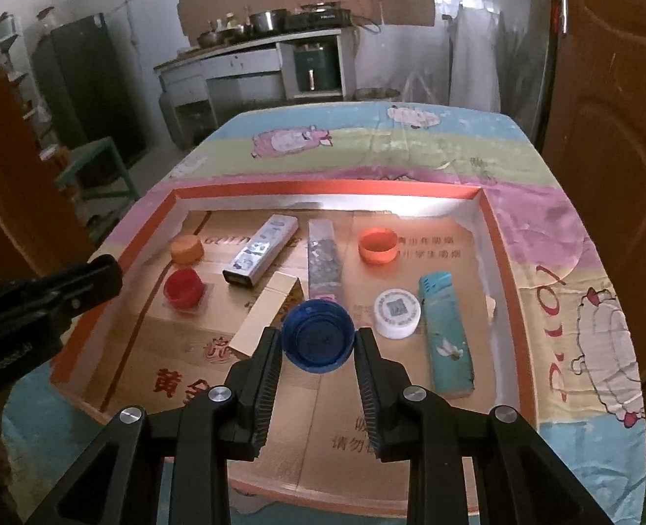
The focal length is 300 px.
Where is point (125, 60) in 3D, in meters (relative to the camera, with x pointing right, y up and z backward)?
(-1.732, 1.766, -1.791)

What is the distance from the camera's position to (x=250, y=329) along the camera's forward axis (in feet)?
0.556

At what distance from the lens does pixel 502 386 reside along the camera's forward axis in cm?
14.1

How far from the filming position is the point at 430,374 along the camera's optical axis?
0.517 ft

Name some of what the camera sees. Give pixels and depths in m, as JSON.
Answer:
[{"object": "teal lighter", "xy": [446, 339], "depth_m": 0.158}, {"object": "white cap", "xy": [397, 312], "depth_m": 0.172}, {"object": "worktop", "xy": [374, 151], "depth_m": 0.347}, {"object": "red cap", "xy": [183, 288], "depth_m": 0.204}, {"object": "blue cap", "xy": [317, 335], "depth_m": 0.118}, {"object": "orange-rimmed tray", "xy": [497, 235], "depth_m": 0.188}]

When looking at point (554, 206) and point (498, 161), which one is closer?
point (554, 206)

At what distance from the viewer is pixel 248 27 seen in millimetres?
1258

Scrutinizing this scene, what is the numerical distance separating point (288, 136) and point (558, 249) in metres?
0.376

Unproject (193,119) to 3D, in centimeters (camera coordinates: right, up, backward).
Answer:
(-88.5, 97.1, -176.5)

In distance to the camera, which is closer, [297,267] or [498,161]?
[297,267]

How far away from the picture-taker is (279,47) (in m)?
1.265

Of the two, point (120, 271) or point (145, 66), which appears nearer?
point (120, 271)

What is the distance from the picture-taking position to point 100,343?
0.627 feet

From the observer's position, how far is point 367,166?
324 millimetres

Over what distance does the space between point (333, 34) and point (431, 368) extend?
1.622 m

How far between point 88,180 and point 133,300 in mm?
2552

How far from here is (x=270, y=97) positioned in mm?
1730

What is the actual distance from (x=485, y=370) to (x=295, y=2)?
85.02 inches
